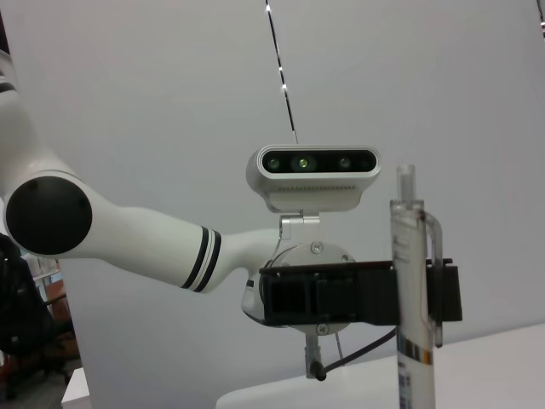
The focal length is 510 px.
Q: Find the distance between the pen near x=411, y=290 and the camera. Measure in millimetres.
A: About 310 mm.
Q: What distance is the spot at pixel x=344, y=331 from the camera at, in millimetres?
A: Looks like 792 mm.
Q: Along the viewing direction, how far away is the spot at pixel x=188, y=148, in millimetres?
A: Roughly 758 mm from the viewpoint.
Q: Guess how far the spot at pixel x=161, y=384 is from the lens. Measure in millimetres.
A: Approximately 768 mm.
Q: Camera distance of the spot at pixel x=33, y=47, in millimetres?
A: About 742 mm from the camera.
